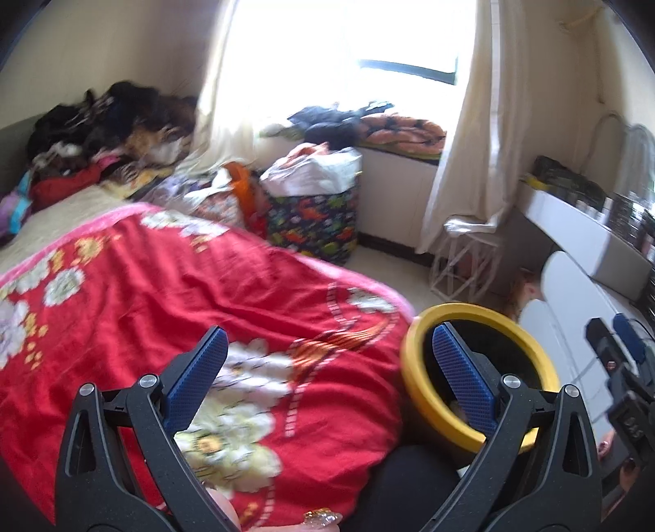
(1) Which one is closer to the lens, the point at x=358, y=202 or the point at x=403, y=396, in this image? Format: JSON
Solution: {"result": "point at x=403, y=396"}
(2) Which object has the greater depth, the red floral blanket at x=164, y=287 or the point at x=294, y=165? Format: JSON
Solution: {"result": "point at x=294, y=165"}
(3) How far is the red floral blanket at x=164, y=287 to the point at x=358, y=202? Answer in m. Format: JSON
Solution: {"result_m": 1.22}
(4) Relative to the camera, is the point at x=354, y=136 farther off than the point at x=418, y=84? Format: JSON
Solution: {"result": false}
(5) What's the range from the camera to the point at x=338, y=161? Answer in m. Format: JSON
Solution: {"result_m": 1.18}
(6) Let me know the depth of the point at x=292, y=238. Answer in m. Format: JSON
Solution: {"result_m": 1.33}
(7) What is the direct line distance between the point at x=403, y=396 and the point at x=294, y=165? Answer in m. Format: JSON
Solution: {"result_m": 1.10}
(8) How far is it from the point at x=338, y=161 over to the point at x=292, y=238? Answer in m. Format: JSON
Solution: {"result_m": 0.46}
